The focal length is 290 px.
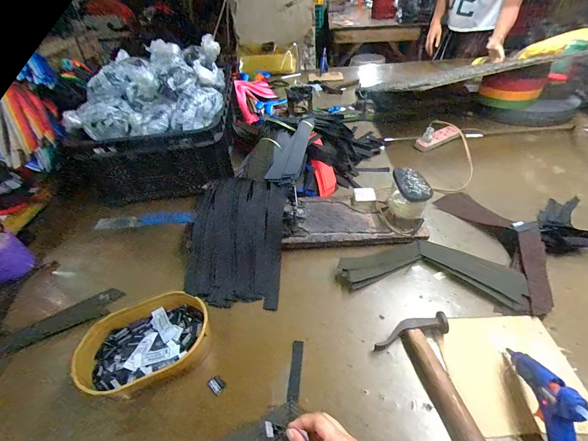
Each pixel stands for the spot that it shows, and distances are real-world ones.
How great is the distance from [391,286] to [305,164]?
385 millimetres

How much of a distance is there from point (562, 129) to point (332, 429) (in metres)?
1.048

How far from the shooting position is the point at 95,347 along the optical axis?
451 millimetres

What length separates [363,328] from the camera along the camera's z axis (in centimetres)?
47.8

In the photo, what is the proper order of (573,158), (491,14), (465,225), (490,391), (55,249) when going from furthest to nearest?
(491,14) > (573,158) > (465,225) > (55,249) > (490,391)

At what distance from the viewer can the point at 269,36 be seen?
1.335m

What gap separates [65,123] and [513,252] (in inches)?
36.43

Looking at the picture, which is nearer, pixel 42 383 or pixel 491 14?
pixel 42 383

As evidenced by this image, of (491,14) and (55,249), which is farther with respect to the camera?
(491,14)

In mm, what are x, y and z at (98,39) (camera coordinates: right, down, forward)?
(-763, -706, 1122)

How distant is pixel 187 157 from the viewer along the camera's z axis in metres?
0.700

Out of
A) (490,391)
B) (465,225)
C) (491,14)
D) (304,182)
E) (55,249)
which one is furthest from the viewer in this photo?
(491,14)

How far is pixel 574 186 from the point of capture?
81.9 cm

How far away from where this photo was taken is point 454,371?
1.389 ft

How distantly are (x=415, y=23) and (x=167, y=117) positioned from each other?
2.386 meters

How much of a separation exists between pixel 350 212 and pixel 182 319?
1.314 ft

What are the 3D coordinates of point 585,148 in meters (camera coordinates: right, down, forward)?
(0.819, -0.201, 0.806)

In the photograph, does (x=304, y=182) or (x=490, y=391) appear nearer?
(x=490, y=391)

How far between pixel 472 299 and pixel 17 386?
786 millimetres

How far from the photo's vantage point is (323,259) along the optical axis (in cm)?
56.2

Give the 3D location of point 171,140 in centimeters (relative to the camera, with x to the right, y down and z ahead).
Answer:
(-28.5, -18.5, 66.4)

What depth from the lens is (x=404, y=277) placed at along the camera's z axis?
0.537 metres

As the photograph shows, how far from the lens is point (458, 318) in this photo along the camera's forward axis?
473mm
